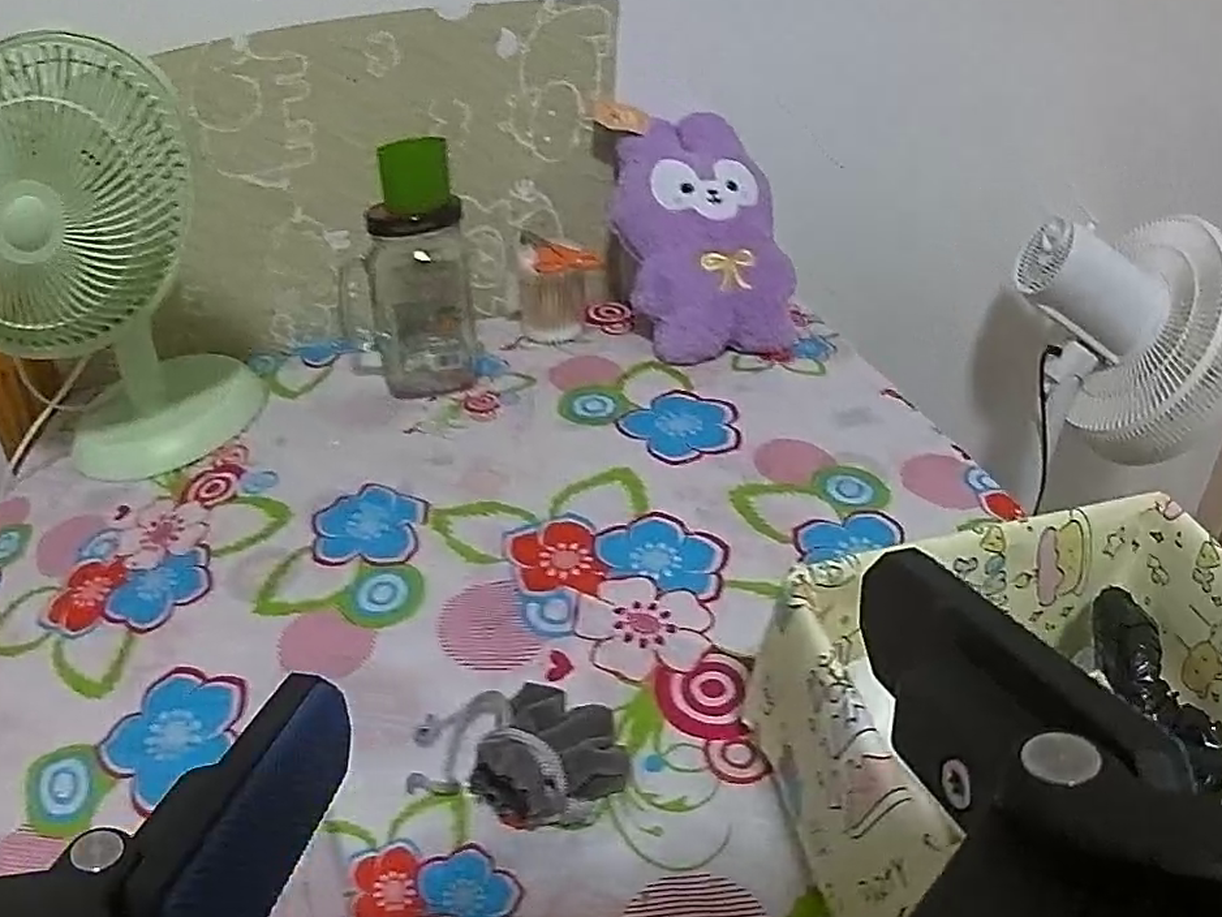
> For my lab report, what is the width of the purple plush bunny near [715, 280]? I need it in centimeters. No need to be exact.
12 cm
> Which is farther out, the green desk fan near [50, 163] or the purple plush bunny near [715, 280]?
the purple plush bunny
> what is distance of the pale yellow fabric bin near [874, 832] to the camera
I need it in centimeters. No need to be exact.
20 cm
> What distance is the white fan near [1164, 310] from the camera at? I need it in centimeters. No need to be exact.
71 cm
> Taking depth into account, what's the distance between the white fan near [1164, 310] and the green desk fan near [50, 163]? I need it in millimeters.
943 mm
